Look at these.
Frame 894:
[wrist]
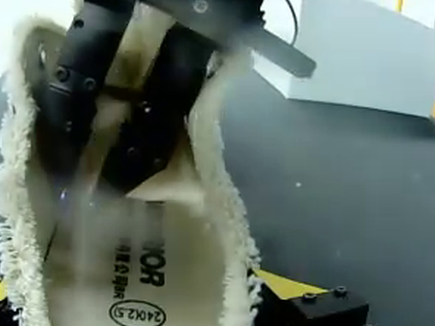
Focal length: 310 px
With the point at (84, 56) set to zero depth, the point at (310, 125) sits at 20 cm.
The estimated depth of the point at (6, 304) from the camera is 7 cm.
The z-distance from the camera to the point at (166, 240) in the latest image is 12 cm.
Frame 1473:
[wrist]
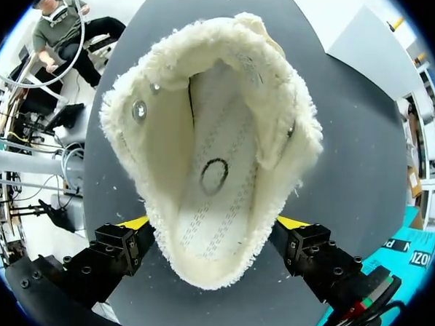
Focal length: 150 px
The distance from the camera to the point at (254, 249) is 9 cm.
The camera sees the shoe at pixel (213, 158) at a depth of 14 cm.
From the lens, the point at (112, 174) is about 14 cm away.
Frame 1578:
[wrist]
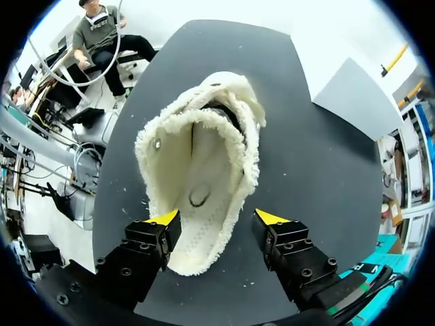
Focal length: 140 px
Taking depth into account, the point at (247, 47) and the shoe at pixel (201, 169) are 33 cm apart.
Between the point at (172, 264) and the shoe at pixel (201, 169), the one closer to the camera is the point at (172, 264).
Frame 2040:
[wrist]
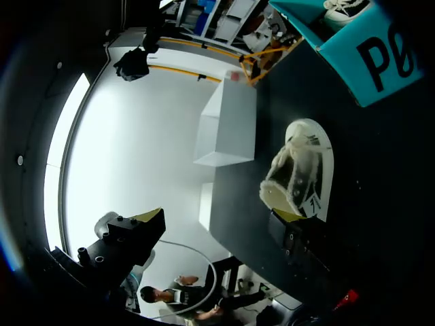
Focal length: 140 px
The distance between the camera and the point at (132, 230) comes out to 6 cm.
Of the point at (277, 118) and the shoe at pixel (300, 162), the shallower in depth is the shoe at pixel (300, 162).
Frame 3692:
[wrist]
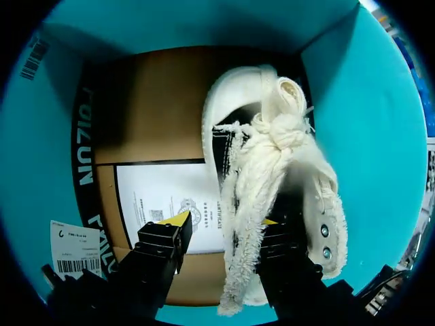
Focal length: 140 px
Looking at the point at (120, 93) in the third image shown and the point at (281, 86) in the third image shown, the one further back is the point at (120, 93) in the third image shown.
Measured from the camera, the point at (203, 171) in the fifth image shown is 14 cm away.
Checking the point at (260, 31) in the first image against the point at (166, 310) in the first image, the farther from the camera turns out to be the point at (260, 31) in the first image.
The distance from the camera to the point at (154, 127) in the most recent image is 14 cm.
